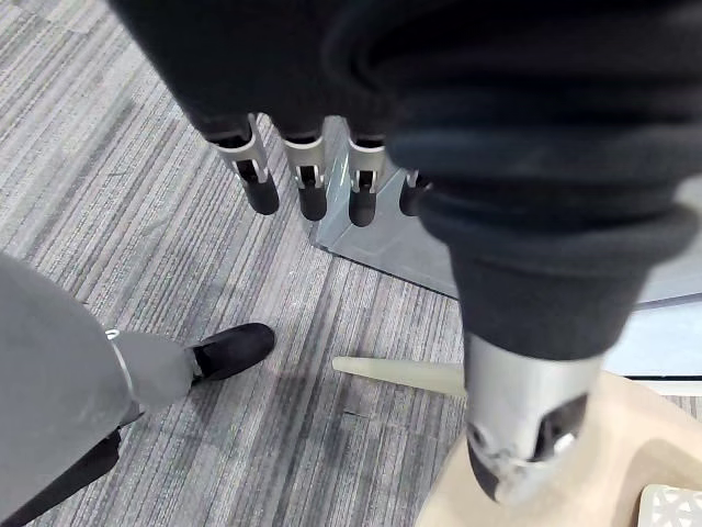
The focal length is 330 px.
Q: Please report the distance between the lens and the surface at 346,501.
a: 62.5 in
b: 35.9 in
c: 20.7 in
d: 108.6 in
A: c: 20.7 in
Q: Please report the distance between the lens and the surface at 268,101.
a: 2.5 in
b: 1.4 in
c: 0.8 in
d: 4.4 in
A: a: 2.5 in
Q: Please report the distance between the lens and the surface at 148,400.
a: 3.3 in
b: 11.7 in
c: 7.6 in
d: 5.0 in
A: b: 11.7 in
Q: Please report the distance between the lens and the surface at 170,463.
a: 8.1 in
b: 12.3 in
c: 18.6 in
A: c: 18.6 in
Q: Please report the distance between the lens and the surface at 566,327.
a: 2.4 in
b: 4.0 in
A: a: 2.4 in
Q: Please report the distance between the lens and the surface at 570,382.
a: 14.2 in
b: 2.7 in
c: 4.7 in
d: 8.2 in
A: b: 2.7 in
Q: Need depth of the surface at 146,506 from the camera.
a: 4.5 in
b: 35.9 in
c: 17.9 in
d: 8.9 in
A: c: 17.9 in
